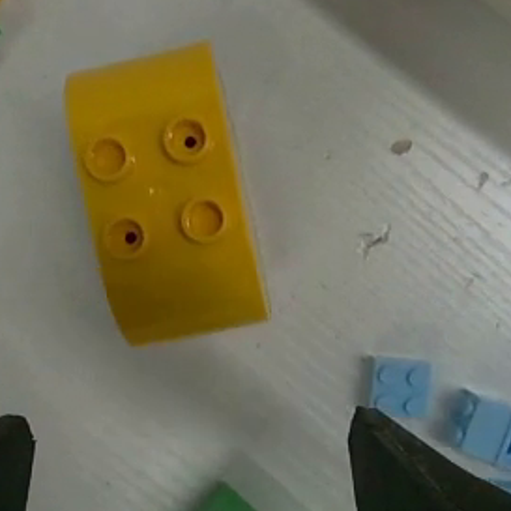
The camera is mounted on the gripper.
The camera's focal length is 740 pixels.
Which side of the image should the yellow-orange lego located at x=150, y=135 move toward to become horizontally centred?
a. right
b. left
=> a
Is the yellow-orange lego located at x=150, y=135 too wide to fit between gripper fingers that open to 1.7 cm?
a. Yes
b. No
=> a
